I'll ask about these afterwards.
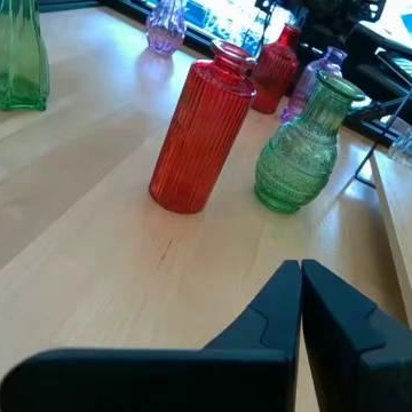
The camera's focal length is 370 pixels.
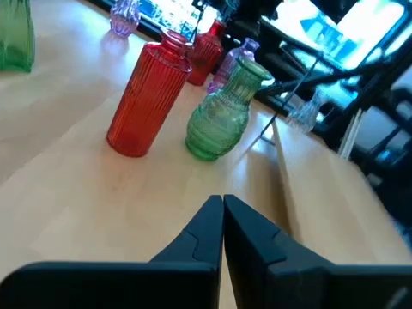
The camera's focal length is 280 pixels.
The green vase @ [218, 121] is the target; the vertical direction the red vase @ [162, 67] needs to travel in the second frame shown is down.
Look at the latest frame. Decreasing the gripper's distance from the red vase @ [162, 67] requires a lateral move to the left.
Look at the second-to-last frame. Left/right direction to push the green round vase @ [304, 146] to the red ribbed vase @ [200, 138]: left.
